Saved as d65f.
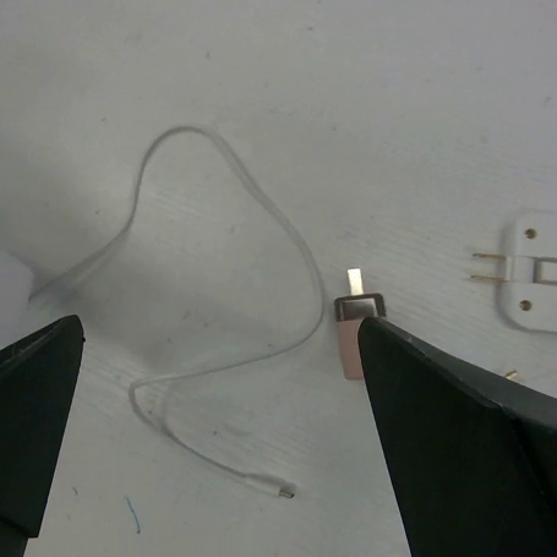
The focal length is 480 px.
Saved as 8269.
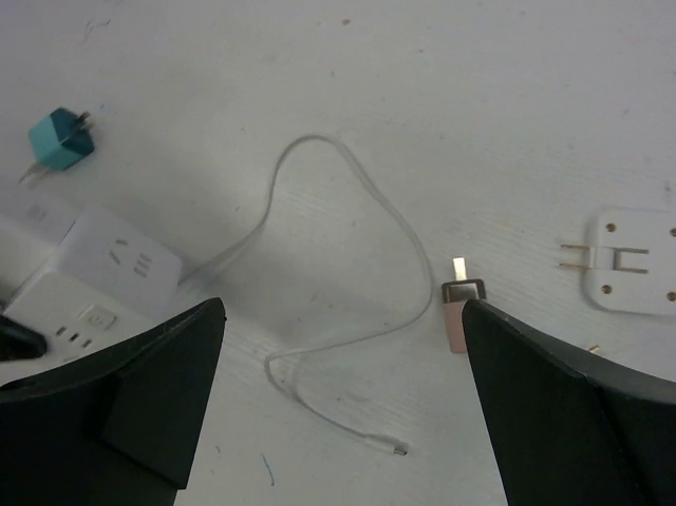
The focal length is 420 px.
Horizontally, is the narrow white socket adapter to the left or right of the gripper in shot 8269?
right

